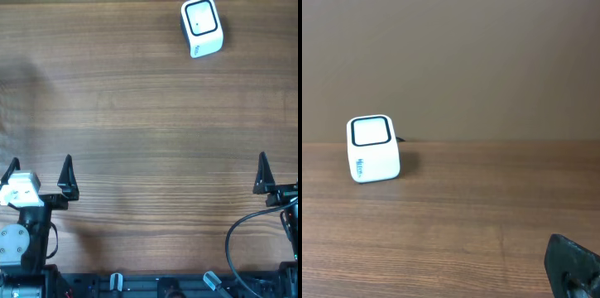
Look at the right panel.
**I'd like to know the width of the scanner @ (373, 147). [inches]**
3.5

